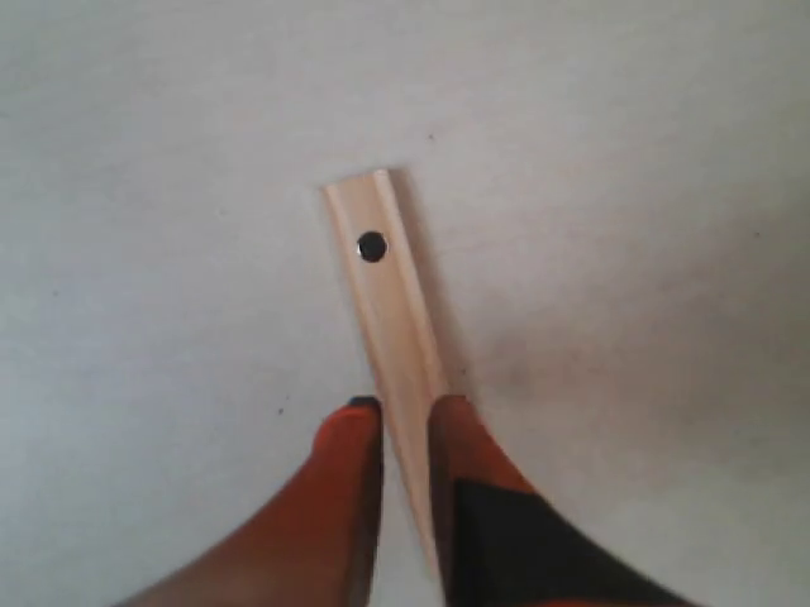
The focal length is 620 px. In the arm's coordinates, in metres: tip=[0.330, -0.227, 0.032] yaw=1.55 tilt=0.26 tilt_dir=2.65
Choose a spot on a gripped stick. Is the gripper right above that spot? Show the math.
Gripped stick: at (367, 220)
Where the gripper would land: (396, 395)
Error right in the image ≈ -0.007 m
Error up in the image ≈ 0.042 m
Image right, in the arm's axes = (cos(yaw), sin(yaw)) = (cos(1.55), sin(1.55)) = (0.021, 1.000)
Image up, in the arm's axes = (-sin(yaw), cos(yaw)) = (-1.000, 0.021)
Move = error right × image right + error up × image up = -0.007 × (0.021, 1.000) + 0.042 × (-1.000, 0.021) = (-0.042, -0.006) m
Goal = tip + move = (0.330, -0.227) + (-0.042, -0.006) = (0.288, -0.233) m
Length of the move = √((-0.042)² + (-0.006)²) = 0.042 m
Lined up (within 0.02 m)? 0.042 ≥ 0.02, so no
